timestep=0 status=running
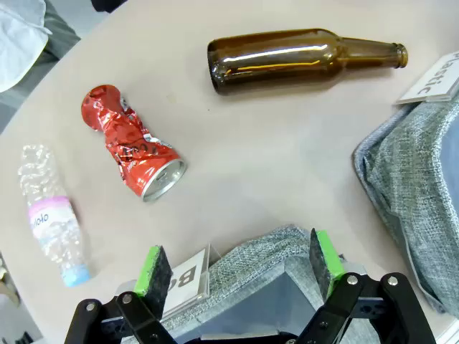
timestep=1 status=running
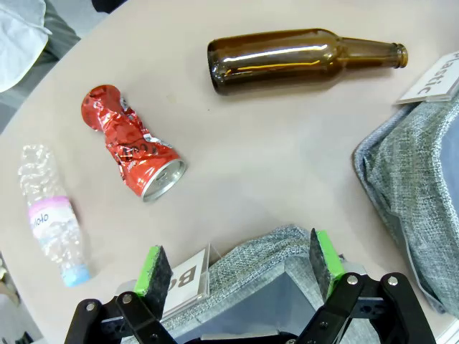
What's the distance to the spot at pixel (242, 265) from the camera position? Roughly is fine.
approx. 0.19 m

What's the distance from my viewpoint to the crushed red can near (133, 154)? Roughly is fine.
approx. 0.21 m

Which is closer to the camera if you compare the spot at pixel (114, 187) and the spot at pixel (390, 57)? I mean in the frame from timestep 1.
the spot at pixel (390, 57)

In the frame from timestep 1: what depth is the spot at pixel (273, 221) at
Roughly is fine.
approx. 0.24 m

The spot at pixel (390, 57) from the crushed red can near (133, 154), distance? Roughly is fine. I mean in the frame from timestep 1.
approx. 0.26 m

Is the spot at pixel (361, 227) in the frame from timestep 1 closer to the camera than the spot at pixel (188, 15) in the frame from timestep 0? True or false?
true

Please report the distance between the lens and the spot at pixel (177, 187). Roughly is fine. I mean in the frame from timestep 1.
approx. 0.25 m

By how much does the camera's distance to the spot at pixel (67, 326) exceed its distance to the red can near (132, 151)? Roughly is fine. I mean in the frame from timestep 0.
approx. 0.04 m

